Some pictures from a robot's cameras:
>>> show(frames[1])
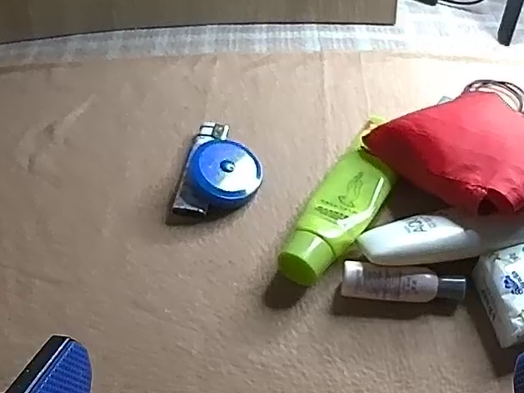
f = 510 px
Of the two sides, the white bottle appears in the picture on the right.
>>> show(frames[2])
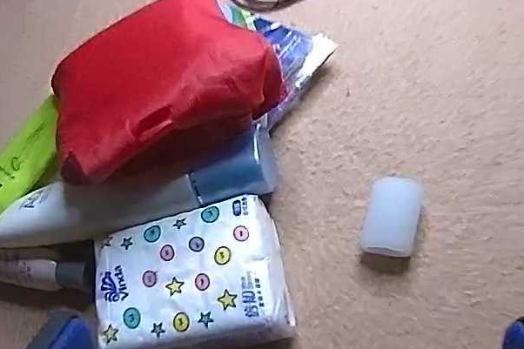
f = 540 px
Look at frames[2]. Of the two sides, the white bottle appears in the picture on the left.
